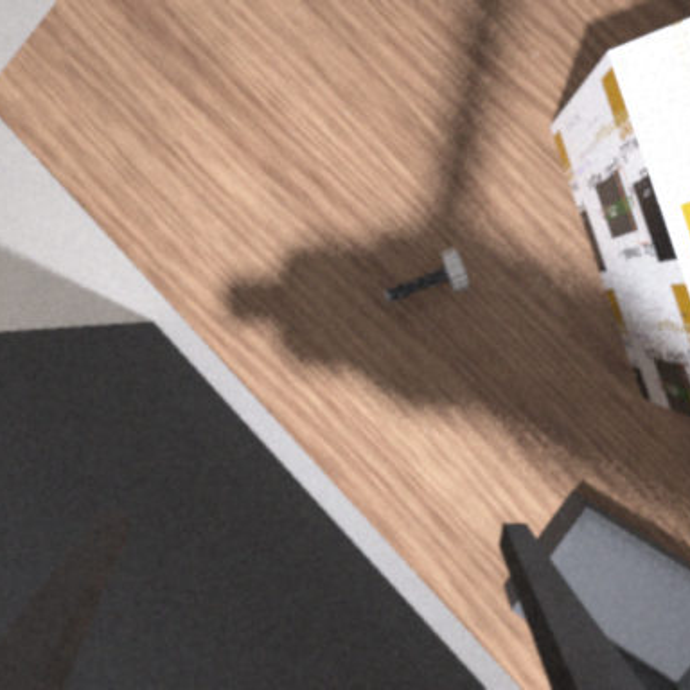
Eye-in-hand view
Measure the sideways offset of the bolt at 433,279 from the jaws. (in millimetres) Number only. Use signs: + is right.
+63
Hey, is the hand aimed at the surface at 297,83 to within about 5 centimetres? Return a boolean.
false
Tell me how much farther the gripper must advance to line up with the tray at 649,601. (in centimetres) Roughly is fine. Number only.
11
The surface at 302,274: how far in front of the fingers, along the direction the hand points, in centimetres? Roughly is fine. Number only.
20
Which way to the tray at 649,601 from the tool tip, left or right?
right
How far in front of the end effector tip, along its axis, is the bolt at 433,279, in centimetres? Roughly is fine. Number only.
18
